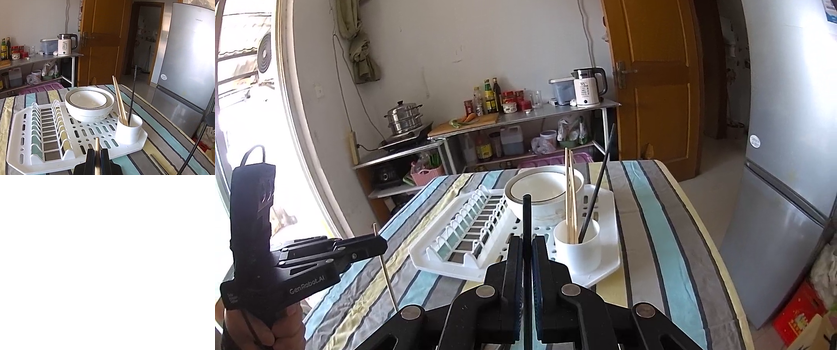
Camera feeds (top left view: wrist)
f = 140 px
**From the camera's point of view, which is nearer: the white rack near (76, 137) or the point at (42, 7)?**
The white rack near (76, 137), by the look of it.

**Is the point at (4, 116) more distant from the camera than 0.2 meters? (Y/N)**
Y

**Depth reading at the point at (75, 37)?**
About 1.368 meters.

**closer one? the point at (195, 125) / the point at (74, 42)**
The point at (195, 125) is closest.

**how far the point at (158, 169) from the white rack near (76, 137)**
Roughly 0.242 meters in a straight line.

